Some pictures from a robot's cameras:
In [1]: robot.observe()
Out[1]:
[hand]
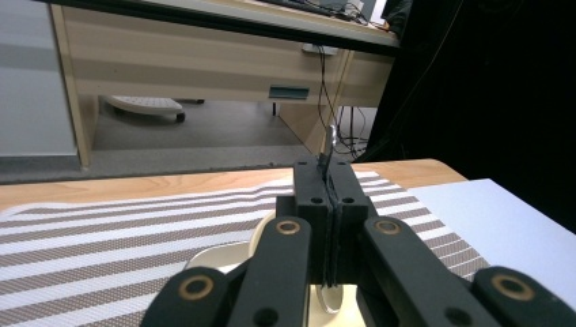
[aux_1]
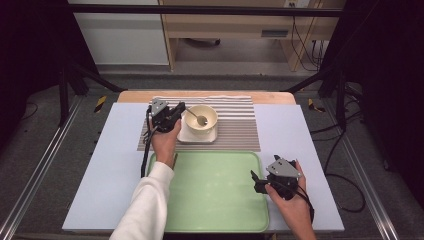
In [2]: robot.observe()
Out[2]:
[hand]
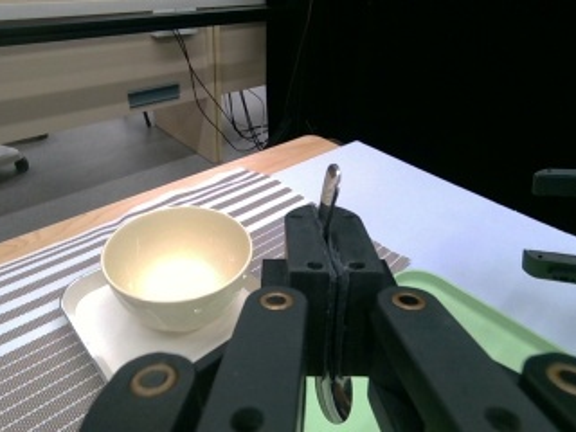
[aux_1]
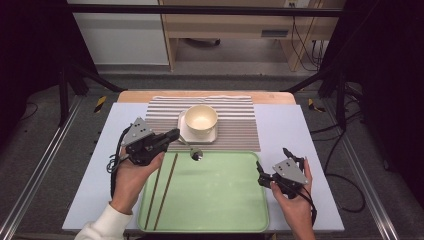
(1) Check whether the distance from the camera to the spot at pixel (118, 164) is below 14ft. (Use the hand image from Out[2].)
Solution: yes
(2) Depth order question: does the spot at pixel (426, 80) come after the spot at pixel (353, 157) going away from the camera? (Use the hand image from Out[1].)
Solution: no
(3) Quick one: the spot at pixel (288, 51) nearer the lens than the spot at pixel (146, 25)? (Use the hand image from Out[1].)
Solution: no
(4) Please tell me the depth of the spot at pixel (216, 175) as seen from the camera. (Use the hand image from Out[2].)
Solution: I'd estimate 1.9ft.
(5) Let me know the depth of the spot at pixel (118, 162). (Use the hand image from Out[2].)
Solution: About 5.7ft from the camera.
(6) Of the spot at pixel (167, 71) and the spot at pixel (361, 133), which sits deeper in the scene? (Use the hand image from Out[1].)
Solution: That would be the spot at pixel (361, 133).
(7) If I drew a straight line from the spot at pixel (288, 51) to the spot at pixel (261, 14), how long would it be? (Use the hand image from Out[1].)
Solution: That's roughly 1.0ft.
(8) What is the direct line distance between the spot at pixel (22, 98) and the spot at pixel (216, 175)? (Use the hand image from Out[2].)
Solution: About 3.2ft.
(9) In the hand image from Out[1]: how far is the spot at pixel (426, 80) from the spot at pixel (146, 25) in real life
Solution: About 3.7ft, straight-line.
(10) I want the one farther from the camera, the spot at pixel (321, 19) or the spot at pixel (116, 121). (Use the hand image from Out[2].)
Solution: That would be the spot at pixel (116, 121).
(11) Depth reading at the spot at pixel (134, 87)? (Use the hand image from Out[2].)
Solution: It's about 4.6ft away.
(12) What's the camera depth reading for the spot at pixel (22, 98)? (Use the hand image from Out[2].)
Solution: Approximately 3.8ft.
